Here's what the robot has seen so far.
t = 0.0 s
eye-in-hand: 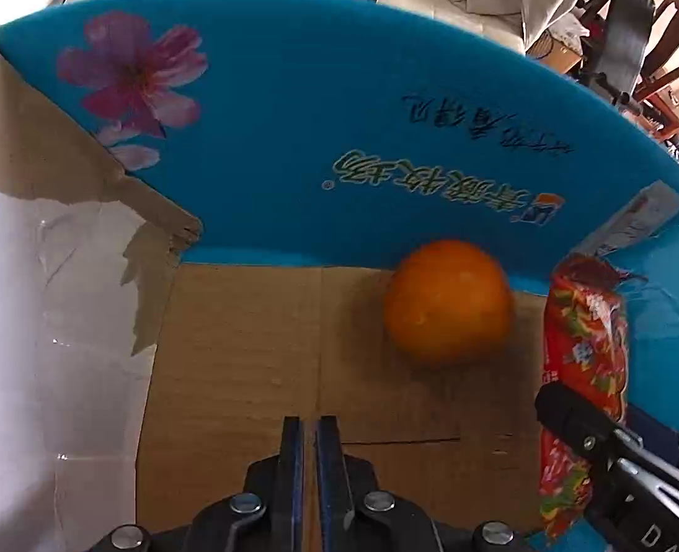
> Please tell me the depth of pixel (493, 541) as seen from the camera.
about 5.7 cm
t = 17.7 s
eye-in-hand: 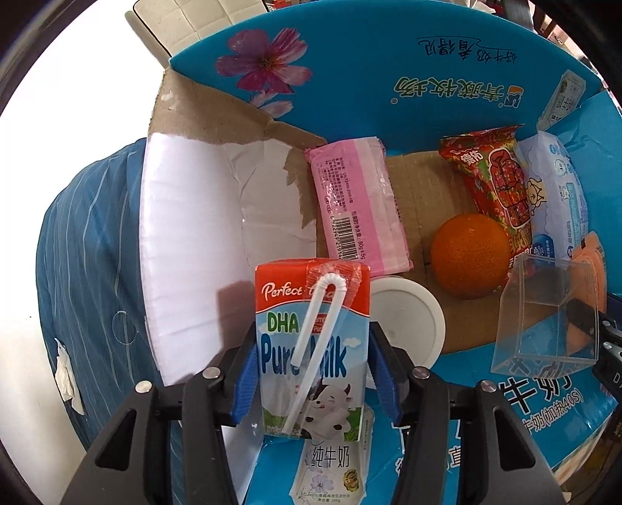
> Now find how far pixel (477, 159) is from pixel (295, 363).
about 20.9 cm
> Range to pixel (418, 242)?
about 18.9 cm
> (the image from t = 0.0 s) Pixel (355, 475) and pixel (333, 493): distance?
about 1.0 cm
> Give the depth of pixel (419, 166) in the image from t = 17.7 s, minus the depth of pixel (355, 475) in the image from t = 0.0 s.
10.1 cm
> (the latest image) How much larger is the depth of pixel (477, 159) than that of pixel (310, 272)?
about 6.2 cm
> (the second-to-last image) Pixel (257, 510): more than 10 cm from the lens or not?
no
